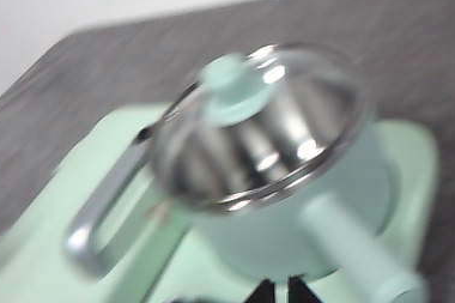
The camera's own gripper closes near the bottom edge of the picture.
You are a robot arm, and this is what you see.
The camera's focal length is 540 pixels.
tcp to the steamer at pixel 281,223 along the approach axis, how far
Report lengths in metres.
The steamer at pixel 281,223: 0.182 m.
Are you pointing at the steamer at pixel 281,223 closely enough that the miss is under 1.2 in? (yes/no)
No
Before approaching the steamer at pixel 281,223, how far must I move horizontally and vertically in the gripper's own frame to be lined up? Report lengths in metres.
Move 0.001 m right and 0.075 m down.
